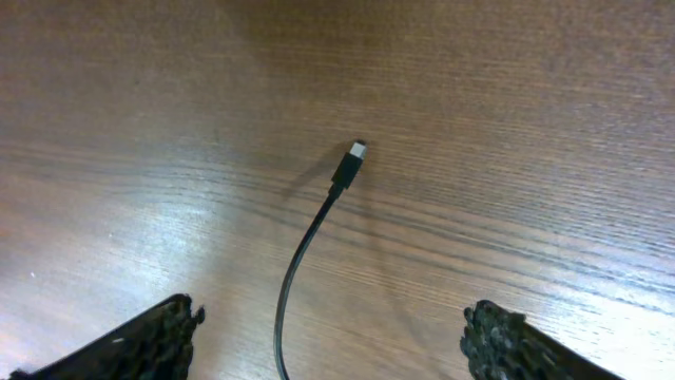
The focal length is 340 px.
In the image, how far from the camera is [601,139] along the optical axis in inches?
5.91

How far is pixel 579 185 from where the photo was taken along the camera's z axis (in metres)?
0.159

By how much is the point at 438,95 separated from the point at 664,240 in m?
0.122

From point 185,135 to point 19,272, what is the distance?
12.24 inches

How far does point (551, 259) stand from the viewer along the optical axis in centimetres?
17.4

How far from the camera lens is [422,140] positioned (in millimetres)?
177

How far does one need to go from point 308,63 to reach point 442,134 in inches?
3.16

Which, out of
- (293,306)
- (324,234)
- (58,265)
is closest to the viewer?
(324,234)

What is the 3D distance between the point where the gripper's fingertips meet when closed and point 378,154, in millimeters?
110

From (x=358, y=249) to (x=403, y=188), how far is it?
5.0cm

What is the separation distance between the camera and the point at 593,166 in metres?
0.155

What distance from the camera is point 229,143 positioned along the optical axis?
21.9 cm

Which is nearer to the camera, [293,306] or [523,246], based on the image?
[523,246]

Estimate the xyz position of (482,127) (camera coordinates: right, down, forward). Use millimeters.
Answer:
(72, -30, 165)

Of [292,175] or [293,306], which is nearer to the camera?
[292,175]

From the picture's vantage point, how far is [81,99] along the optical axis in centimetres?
25.2

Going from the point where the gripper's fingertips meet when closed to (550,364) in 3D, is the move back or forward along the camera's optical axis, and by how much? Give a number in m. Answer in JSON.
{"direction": "back", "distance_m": 0.034}

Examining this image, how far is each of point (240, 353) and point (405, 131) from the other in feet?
0.750

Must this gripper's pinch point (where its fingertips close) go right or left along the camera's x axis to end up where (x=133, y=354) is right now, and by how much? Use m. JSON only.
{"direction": "left", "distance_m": 0.040}

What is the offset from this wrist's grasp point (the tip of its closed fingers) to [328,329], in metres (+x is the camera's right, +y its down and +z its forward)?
(-0.004, 0.065, 0.147)

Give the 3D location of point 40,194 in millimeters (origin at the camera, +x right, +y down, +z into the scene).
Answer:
(-268, 5, 309)

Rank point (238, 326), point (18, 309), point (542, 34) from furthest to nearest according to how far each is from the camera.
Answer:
point (18, 309) > point (238, 326) > point (542, 34)

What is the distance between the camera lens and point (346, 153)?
18.9 centimetres

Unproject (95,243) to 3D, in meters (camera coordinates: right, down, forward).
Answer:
(-0.214, 0.049, 0.304)

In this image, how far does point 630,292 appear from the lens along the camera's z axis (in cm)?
16.7

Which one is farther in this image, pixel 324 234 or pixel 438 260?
pixel 324 234

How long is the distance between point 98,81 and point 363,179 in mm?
202
